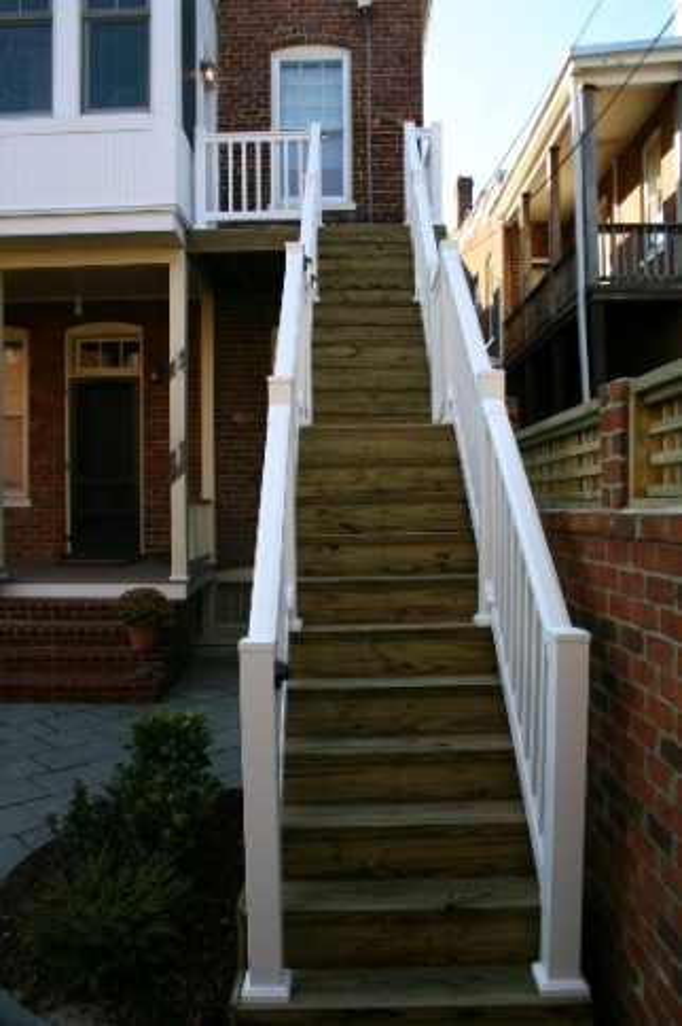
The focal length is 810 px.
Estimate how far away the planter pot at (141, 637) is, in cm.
630.5
